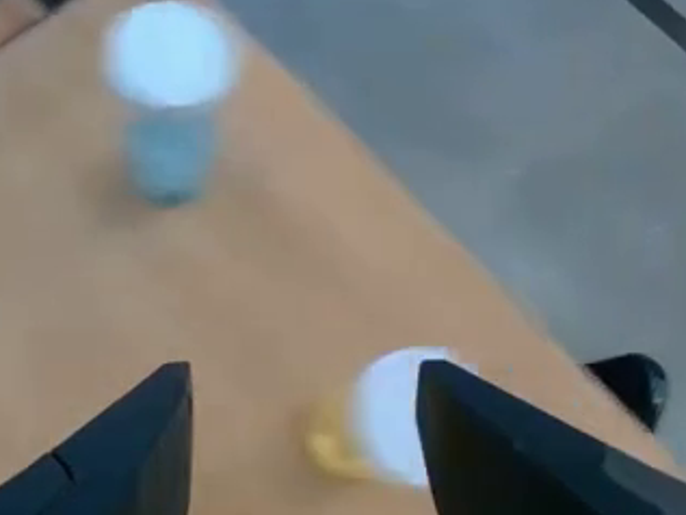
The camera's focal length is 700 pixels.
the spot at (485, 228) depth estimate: 1.39 metres
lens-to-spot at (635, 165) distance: 1.52 metres
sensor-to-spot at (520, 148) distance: 1.46 metres
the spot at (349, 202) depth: 0.21 metres
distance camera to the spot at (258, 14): 1.41 metres
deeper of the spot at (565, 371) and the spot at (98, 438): the spot at (565, 371)
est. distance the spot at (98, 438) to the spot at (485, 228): 1.34 metres
